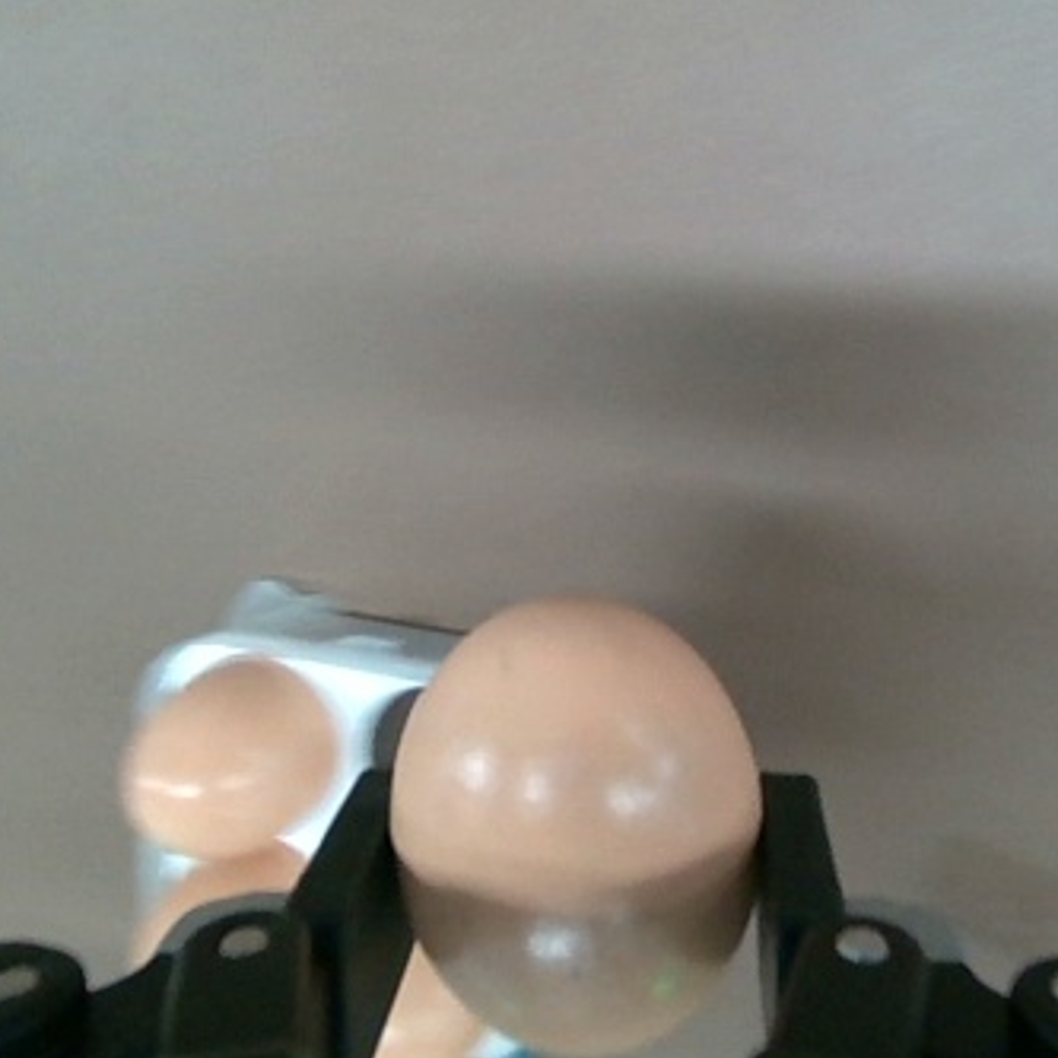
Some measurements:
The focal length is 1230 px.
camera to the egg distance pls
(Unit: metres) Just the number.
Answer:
0.132
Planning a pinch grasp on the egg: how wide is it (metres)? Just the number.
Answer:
0.042
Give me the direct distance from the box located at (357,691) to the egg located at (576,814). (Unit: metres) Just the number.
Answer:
0.157
